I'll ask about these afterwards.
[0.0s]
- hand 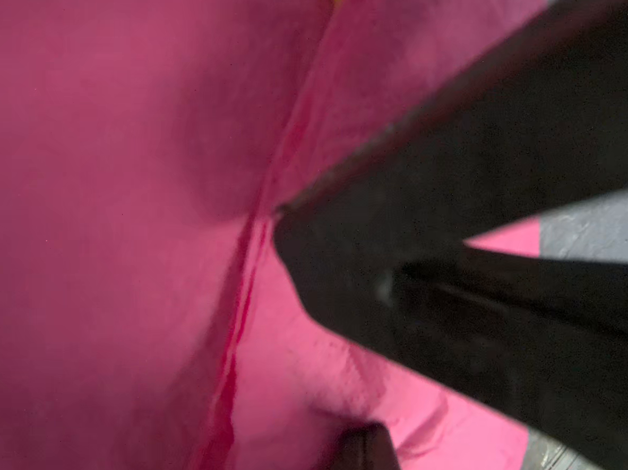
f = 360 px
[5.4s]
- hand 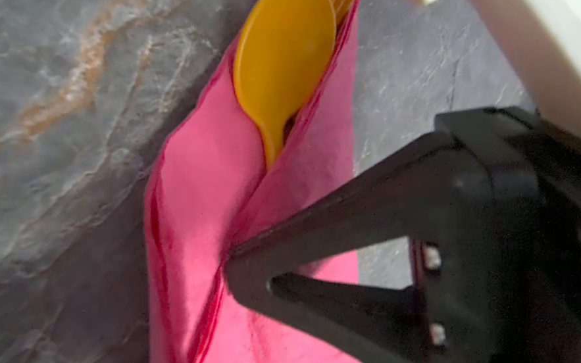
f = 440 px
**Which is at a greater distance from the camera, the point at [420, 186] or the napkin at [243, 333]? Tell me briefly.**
The napkin at [243, 333].

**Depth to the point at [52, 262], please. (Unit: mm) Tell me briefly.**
About 103 mm from the camera.

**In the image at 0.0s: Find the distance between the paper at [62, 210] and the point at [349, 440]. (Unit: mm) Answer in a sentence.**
The distance is about 72 mm.

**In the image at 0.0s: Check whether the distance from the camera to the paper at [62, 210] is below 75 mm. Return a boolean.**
true

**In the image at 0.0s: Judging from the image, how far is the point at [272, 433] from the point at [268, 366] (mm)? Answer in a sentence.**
The distance is about 15 mm.

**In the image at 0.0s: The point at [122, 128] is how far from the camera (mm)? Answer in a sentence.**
The point at [122, 128] sits about 51 mm away.

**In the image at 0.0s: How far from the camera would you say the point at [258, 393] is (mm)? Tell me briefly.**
Approximately 75 mm.

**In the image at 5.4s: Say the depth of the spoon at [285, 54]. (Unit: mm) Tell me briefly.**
Roughly 147 mm.

